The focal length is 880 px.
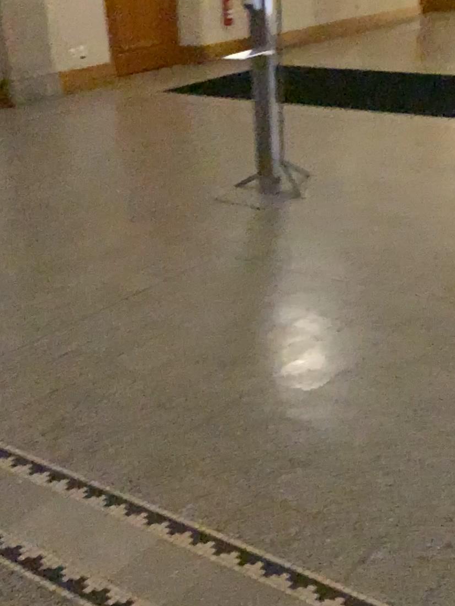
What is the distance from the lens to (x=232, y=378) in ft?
10.4

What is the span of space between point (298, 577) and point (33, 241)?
3.03 m

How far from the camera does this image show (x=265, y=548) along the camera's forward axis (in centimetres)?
227

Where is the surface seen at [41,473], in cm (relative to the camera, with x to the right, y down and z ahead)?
(-56, 52, 266)

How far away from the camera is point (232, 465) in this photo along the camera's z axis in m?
2.65

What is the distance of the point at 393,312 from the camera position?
365 cm

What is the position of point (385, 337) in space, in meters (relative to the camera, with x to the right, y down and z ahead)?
(0.62, 0.13, 3.43)

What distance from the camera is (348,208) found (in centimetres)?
498

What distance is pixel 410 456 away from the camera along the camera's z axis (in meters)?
2.63

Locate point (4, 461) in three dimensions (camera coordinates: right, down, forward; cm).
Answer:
(-69, 49, 275)

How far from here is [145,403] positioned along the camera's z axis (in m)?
3.04

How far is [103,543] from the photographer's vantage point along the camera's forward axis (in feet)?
7.64

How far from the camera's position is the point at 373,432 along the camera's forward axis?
109 inches
